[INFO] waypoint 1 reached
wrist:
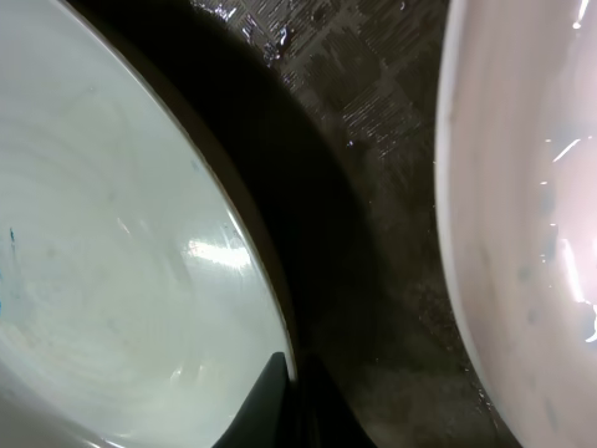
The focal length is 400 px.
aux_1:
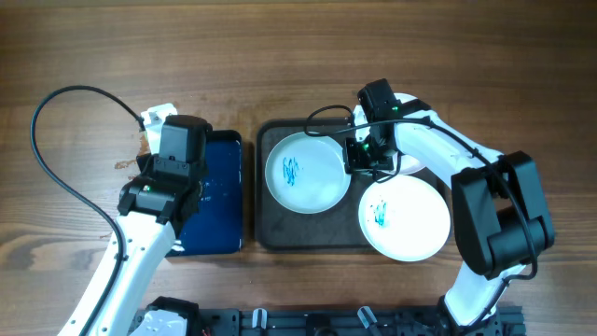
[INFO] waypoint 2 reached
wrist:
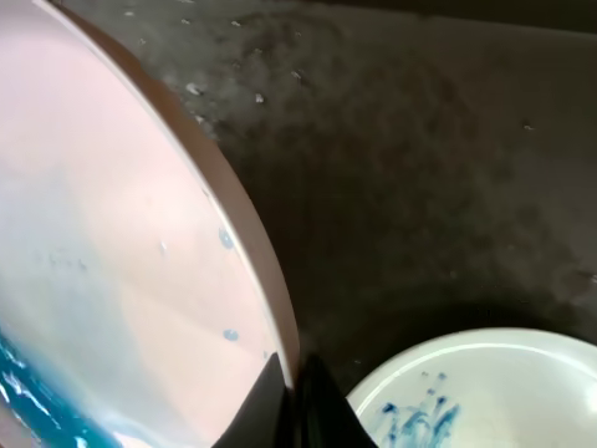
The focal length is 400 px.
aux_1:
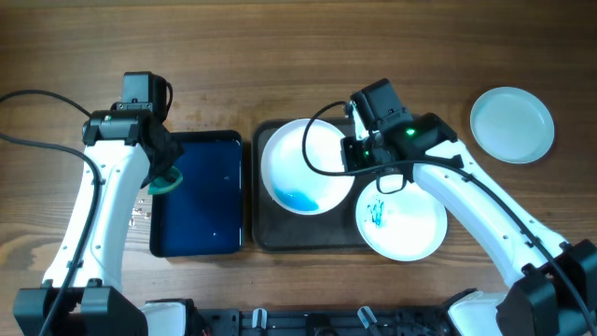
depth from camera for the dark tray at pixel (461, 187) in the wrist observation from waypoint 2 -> 19.3 centimeters
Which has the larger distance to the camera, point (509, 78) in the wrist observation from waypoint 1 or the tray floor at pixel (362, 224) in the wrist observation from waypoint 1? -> The tray floor at pixel (362, 224) in the wrist observation from waypoint 1
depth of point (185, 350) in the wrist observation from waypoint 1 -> 11.6 centimeters
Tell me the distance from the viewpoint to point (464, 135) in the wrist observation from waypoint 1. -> 6.6 centimeters
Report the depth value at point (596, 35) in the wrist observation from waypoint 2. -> 17.3 centimeters
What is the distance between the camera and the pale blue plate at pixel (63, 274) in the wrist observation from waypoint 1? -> 12.3 centimeters
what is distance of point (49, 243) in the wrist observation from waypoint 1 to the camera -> 11.9 centimeters
